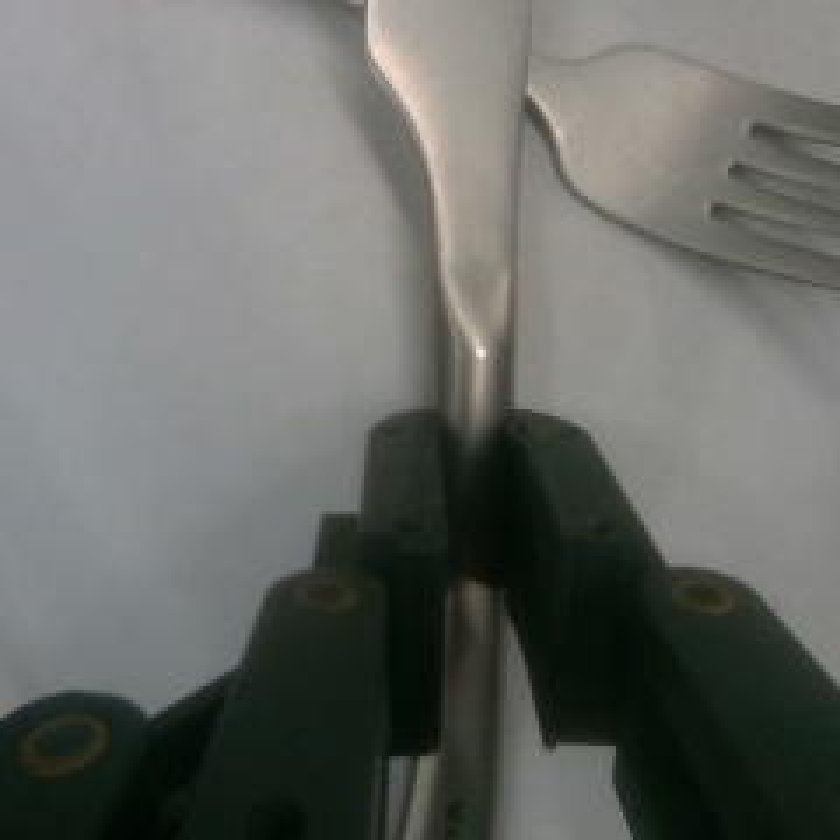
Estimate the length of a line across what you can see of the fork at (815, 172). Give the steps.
Actual span ≈ 2.4 cm
Endpoints: (786, 279), (834, 107)
Span in pixels = √((834 - 786)² + (279 - 107)²) = 179 px
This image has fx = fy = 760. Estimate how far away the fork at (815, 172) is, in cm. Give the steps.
Distance = focal length · actual span / span in pixels = 760 · 2.4 / 179 = 10.2 cm
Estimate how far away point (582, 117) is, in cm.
10.4
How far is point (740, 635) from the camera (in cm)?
6.2
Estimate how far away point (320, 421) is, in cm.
11.1
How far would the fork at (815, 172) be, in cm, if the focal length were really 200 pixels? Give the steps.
Distance = focal length · actual span / span in pixels = 200 · 2.4 / 179 = 2.7 cm
